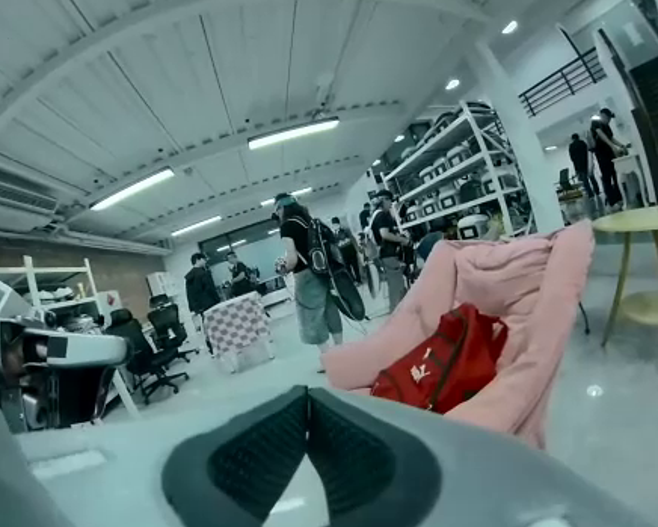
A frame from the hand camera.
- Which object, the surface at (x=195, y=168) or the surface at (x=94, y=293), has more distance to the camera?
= surface at (x=195, y=168)
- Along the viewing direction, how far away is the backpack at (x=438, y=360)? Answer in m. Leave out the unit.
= 0.64
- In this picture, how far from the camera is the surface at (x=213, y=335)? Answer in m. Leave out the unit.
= 2.35
